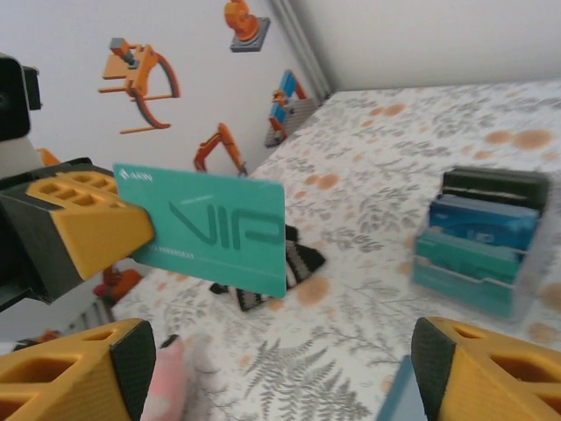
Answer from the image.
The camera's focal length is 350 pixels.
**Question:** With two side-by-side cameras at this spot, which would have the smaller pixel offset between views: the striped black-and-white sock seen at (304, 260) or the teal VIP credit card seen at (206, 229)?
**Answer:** the striped black-and-white sock

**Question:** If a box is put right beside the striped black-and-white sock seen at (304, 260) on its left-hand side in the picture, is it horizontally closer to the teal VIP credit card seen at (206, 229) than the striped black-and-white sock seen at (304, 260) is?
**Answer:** yes

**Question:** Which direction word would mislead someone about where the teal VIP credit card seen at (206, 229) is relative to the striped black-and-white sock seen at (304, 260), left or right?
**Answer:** right

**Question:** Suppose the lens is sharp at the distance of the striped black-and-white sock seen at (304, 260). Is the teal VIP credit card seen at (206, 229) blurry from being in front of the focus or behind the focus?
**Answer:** in front of the focus

